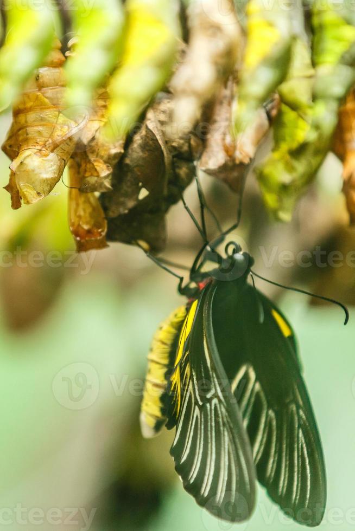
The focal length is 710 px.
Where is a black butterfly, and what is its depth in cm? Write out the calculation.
Pixel: (236, 397)
Endpoints: (197, 256), (299, 523)
Apparent size = sqrt((299 - 197)**2 + (523 - 256)**2) = 286 px
True size ~ 6.0 cm
Depth = focal length * true size / apparent size = 710 * 6.0 / 286 = 14.9 cm
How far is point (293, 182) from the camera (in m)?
0.138
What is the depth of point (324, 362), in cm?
18.6
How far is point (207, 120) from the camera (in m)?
0.137
